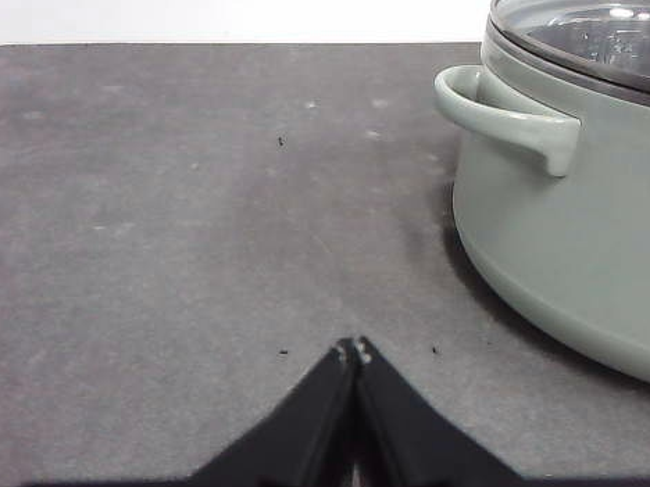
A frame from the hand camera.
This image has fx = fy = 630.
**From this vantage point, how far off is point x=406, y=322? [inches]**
It's about 12.8 in away.

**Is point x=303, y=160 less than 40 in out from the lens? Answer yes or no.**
Yes

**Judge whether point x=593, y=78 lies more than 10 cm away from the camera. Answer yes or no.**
Yes

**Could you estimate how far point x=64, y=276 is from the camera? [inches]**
Close to 14.1 in.

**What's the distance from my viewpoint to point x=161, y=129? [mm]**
Approximately 533 mm.

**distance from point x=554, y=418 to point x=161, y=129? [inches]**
It's about 15.4 in.

